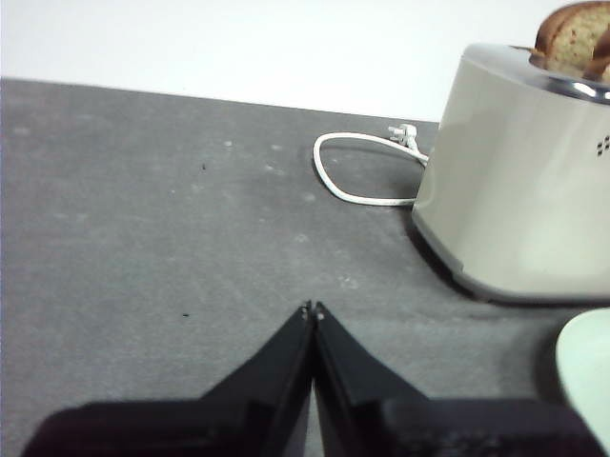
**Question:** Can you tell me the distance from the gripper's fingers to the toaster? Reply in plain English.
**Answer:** The Euclidean distance from the gripper fingertips to the toaster is 23.7 centimetres.

